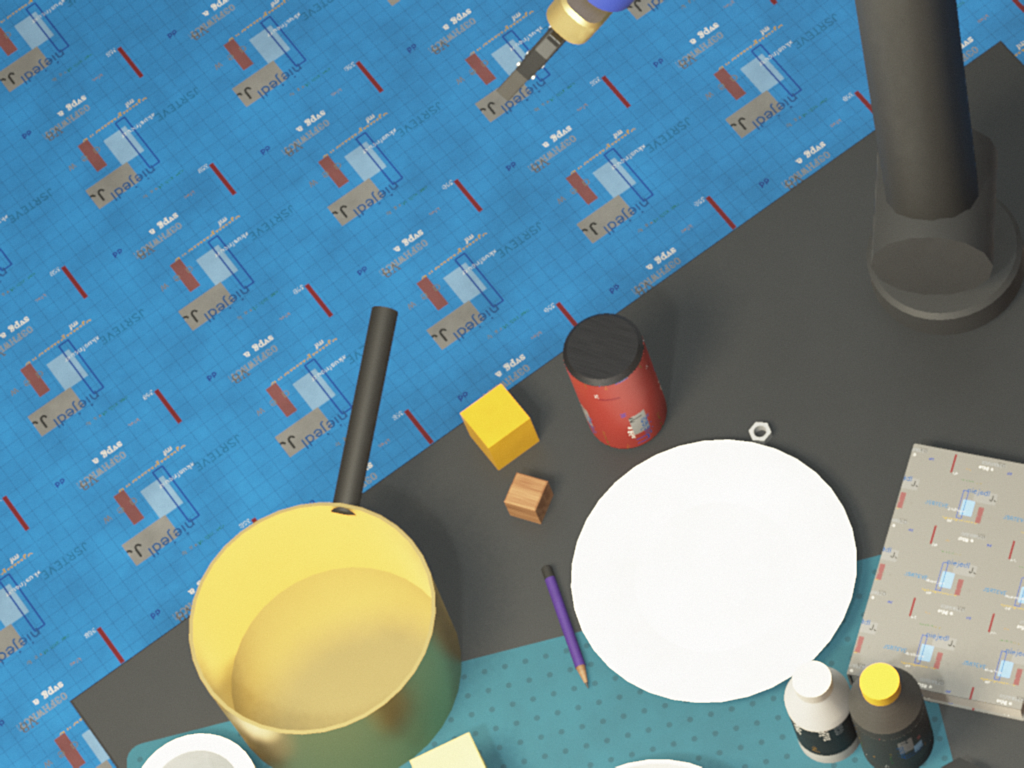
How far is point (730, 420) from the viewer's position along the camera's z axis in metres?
3.609

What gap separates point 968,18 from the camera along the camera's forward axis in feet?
14.723

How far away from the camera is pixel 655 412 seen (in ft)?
11.769

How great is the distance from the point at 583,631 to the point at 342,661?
0.202m

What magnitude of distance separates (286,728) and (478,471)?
26.9 cm

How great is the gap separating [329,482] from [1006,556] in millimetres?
1074

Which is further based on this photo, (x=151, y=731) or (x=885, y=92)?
(x=151, y=731)

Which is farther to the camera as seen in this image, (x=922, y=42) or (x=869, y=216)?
(x=869, y=216)

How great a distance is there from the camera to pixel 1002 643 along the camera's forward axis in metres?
3.445

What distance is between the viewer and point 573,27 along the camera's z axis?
329.0cm

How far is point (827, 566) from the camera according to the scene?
351.7 centimetres

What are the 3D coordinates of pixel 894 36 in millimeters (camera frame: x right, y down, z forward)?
(282, -256, 3244)

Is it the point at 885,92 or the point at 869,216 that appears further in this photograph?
the point at 869,216

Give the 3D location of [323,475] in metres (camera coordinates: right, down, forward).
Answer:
(-0.188, 0.091, 4.392)

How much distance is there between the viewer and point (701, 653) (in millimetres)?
3512

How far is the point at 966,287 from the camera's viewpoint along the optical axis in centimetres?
354.8

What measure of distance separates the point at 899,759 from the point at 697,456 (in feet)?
1.065

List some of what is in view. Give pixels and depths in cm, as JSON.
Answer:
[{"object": "bottle", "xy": [821, 712], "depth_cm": 338.1}, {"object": "pen", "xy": [565, 622], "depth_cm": 354.3}]
